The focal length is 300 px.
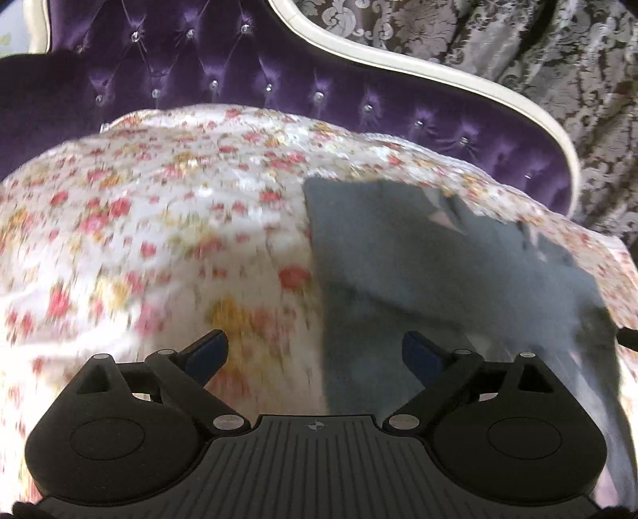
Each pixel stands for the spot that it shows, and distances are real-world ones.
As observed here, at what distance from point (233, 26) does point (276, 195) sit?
36.6 cm

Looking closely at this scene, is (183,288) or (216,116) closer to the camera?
(183,288)

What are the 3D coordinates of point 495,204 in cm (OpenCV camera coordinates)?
(28.5, -9.9, 39.9)

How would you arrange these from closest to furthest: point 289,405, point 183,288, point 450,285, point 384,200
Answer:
point 289,405
point 183,288
point 450,285
point 384,200

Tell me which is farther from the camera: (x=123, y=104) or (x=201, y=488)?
(x=123, y=104)

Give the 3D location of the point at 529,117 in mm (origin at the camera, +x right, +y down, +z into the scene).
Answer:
(433, -301, 424)

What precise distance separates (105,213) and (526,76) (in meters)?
0.665

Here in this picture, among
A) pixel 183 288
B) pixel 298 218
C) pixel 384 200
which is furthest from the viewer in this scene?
pixel 384 200

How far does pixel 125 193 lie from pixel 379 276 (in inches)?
9.08

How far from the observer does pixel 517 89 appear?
15.85 inches

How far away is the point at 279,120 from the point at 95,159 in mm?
252

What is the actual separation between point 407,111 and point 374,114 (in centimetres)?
6.1

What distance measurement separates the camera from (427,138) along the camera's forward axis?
469 mm

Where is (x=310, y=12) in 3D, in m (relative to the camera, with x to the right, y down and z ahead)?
(-0.008, -0.459, 0.389)

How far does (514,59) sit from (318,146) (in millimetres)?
443

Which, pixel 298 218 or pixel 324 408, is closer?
pixel 324 408

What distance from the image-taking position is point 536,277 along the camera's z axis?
269 millimetres

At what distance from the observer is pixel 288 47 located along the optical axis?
0.406 m

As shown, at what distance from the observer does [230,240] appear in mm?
211

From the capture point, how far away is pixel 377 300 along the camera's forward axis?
0.640 feet

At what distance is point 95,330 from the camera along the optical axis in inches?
5.53

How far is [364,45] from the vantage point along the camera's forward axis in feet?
1.372

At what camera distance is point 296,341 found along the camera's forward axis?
0.557 feet
